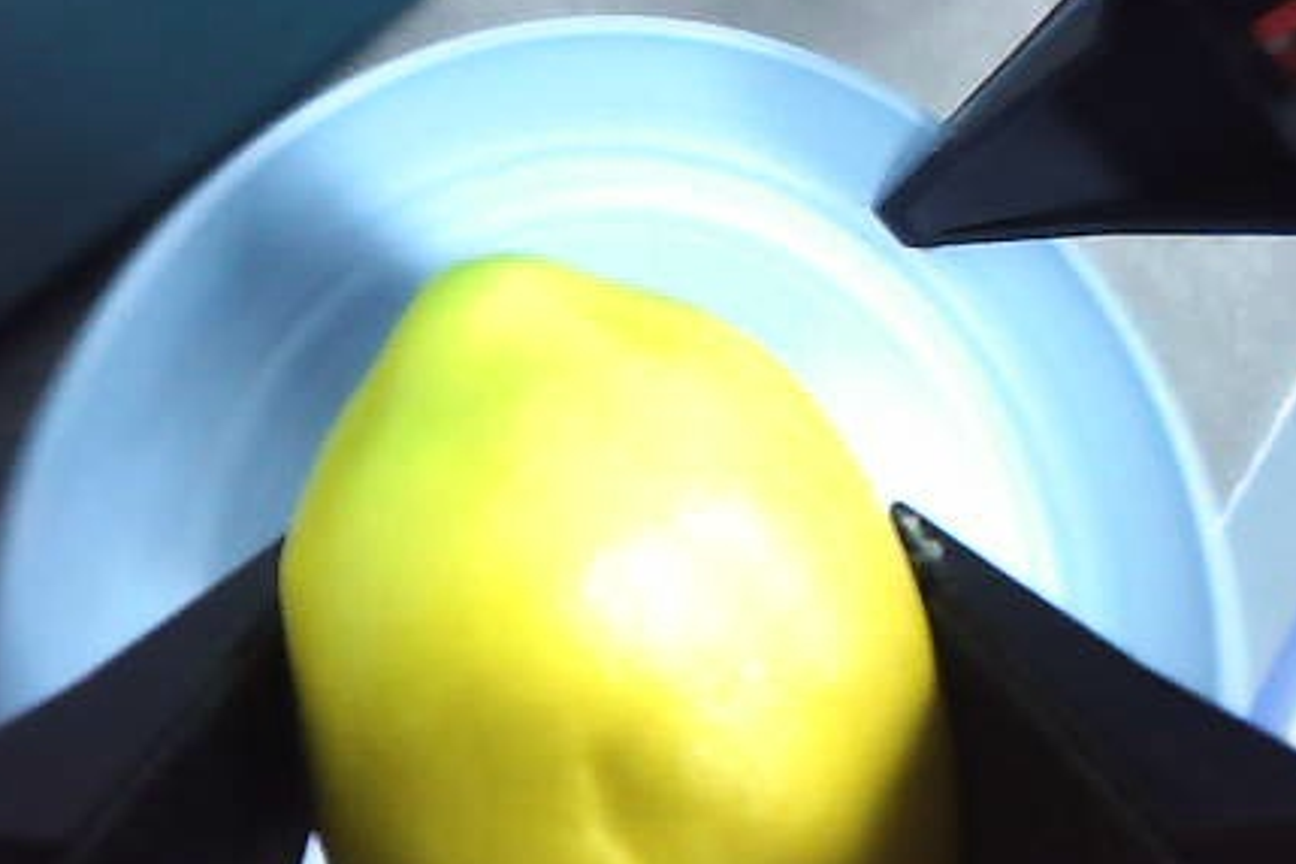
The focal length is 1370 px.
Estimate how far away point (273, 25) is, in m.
0.360
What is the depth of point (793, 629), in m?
0.094
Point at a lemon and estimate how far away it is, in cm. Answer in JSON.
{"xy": [611, 641], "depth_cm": 9.0}
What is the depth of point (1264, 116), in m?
0.206
